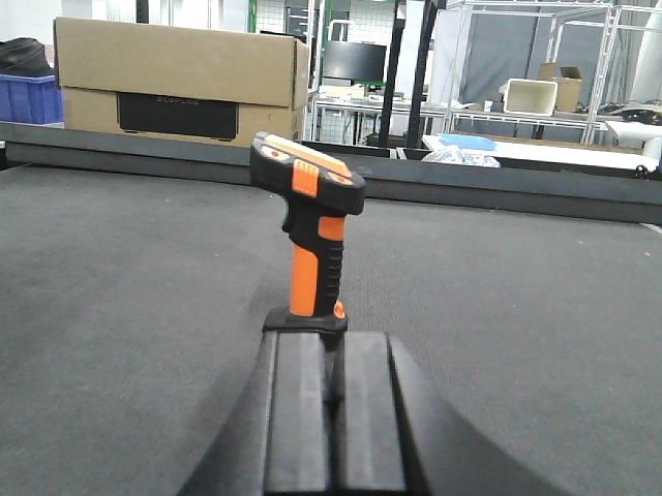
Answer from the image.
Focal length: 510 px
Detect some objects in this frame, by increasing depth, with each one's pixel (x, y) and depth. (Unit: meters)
- orange black handheld scanner: [319, 190], 0.407 m
- brown cardboard box: [205, 86], 1.015 m
- blue plastic crate: [34, 100], 1.652 m
- black bag: [21, 57], 1.698 m

